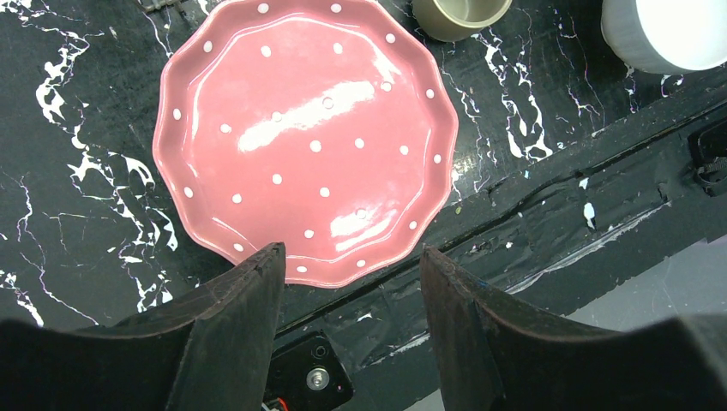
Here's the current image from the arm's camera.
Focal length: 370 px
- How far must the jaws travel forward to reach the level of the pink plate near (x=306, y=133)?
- approx. 11.9 cm
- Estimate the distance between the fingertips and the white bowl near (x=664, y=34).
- approx. 31.0 cm
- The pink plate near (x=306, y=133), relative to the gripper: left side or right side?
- left
